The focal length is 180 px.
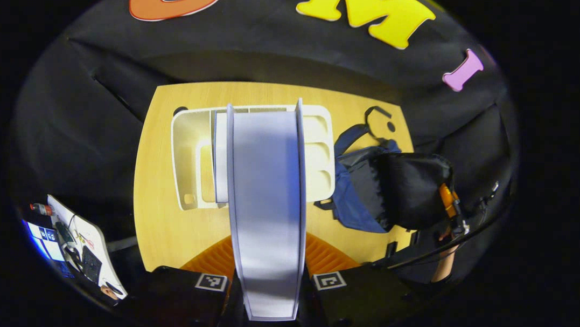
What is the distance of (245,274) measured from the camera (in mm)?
86

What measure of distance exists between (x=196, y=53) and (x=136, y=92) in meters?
0.412

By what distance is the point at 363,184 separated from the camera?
518mm

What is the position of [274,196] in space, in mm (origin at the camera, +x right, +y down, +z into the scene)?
(-9, 21, 96)

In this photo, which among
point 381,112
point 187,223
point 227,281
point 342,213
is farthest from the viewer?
point 381,112

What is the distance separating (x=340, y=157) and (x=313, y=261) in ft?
1.427

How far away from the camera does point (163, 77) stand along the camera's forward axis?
42.1cm

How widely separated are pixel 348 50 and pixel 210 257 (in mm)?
563

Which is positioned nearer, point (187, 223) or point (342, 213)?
point (187, 223)

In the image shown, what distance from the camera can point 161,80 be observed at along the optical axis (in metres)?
0.437

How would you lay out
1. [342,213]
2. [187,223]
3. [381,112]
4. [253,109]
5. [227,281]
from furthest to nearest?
[381,112] → [342,213] → [187,223] → [253,109] → [227,281]

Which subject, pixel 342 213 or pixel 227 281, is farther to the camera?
pixel 342 213

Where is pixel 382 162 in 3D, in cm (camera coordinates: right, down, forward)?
(29.8, -0.3, 49.0)

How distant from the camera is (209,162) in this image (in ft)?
1.428

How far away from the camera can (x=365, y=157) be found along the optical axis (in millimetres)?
503

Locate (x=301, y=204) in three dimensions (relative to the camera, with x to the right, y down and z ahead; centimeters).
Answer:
(0.7, 2.7, 9.7)

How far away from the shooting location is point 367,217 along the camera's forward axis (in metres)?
0.506

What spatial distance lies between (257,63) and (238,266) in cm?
54.7

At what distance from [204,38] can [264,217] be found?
19.37 inches

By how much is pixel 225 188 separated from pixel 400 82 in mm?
681

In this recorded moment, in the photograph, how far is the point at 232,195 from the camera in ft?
0.295

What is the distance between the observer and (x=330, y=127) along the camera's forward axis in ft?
1.177

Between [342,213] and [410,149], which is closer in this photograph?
[342,213]
